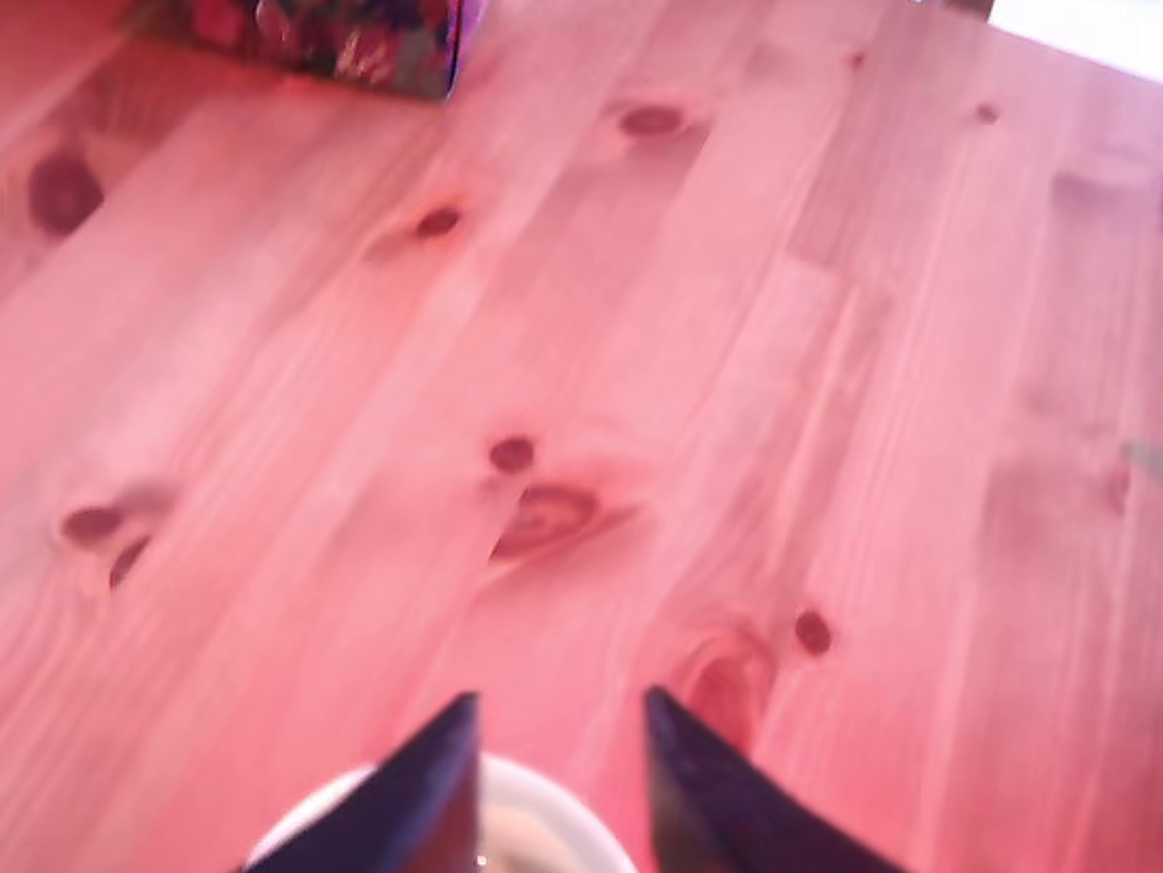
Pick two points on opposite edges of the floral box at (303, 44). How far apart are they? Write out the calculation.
Physical size ≈ 10.6 cm
Opposite edges: (213, 44), (461, 44)
Size in pixels = 461 − 213 = 248 px
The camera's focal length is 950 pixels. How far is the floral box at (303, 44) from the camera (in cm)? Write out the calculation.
Depth = focal length × physical size / size in pixels = 950 × 10.6 / 248 = 40.6 cm
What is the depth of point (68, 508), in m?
0.287
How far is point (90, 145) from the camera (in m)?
0.363
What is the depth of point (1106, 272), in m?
0.381
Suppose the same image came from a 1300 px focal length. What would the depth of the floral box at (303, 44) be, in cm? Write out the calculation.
Depth = focal length × physical size / size in pixels = 1300 × 10.6 / 248 = 55.6 cm
